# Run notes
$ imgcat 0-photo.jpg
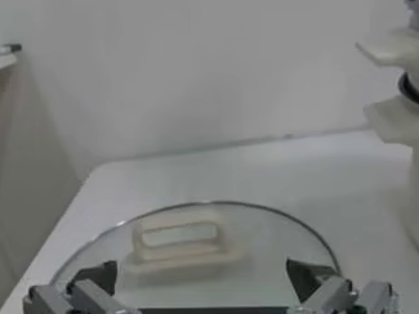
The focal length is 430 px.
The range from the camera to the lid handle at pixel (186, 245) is 0.394 m.
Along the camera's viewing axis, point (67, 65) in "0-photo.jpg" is 0.685 m out.
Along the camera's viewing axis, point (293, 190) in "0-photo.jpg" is 0.546 m out.
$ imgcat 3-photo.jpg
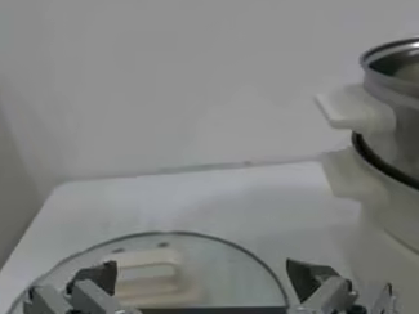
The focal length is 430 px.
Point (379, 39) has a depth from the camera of 0.665 m.
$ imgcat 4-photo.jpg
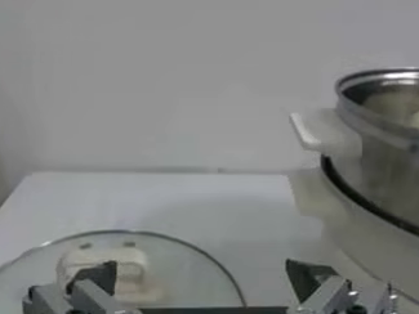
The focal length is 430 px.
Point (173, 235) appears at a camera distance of 0.551 m.
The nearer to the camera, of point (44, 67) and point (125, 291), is point (125, 291).
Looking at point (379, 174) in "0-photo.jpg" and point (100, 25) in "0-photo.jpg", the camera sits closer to point (379, 174) in "0-photo.jpg".
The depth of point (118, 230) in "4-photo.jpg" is 0.547 m.
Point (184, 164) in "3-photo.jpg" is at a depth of 0.725 m.
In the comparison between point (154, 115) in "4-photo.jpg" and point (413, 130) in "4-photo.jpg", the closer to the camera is point (413, 130) in "4-photo.jpg".
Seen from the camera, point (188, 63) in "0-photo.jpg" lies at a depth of 0.678 m.
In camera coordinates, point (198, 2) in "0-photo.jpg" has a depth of 0.645 m.
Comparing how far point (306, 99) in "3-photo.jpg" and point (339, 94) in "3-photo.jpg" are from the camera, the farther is point (306, 99) in "3-photo.jpg".
